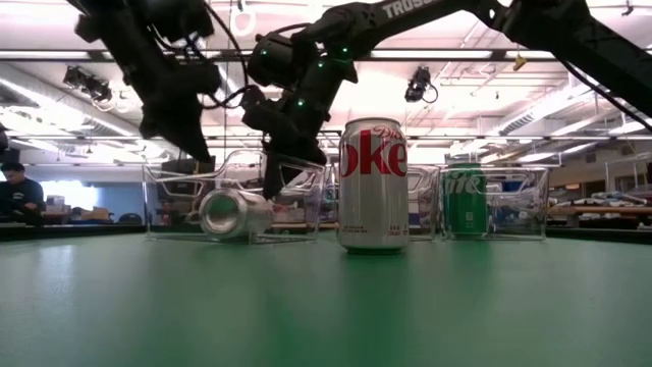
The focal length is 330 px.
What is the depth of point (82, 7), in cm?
43.0
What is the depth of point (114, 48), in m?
0.405
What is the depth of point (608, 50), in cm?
38.7
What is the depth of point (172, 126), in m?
0.422
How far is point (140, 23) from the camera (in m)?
0.412
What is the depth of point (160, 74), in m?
0.415
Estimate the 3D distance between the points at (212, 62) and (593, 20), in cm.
48.0
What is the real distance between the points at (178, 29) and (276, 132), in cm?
20.1
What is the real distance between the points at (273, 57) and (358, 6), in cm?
13.2
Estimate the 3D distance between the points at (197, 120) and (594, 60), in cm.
50.0
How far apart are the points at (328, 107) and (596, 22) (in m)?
0.335
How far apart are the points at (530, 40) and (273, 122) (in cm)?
35.7
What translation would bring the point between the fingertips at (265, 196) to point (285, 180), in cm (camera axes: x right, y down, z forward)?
2.8, -2.1, 0.1
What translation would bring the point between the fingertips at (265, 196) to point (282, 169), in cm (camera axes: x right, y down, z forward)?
2.7, -3.6, -1.9
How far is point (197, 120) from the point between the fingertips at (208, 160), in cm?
5.6
